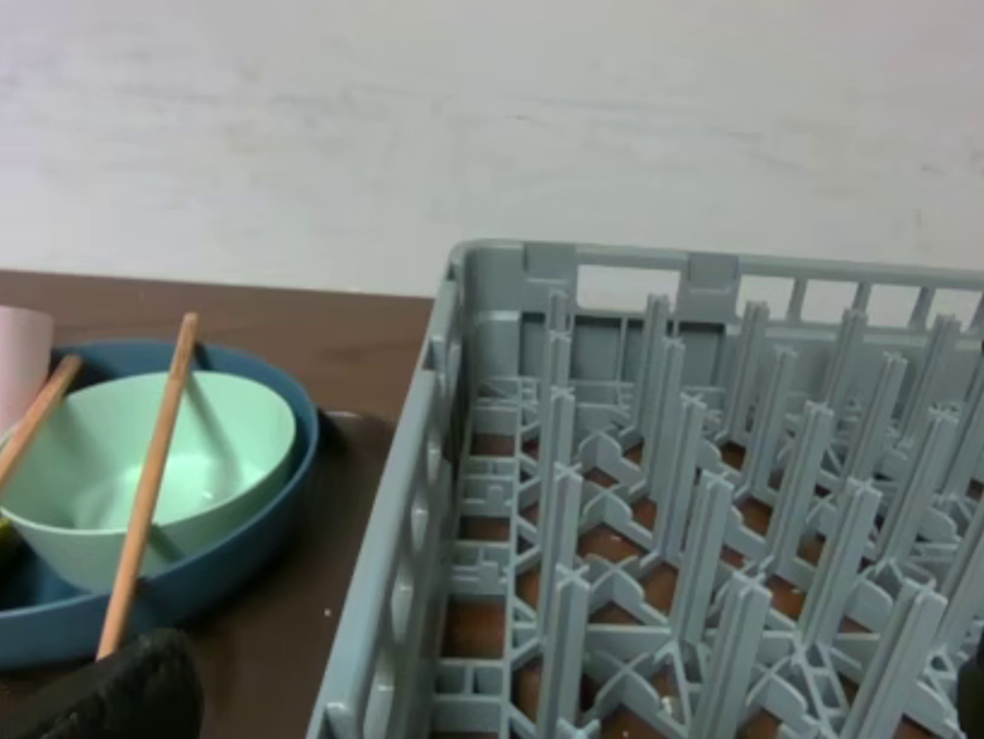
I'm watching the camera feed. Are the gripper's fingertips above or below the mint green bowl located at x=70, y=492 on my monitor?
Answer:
Below
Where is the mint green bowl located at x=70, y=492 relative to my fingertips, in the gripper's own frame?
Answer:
Left: 22.5 cm, down: 10.8 cm, forward: 22.7 cm
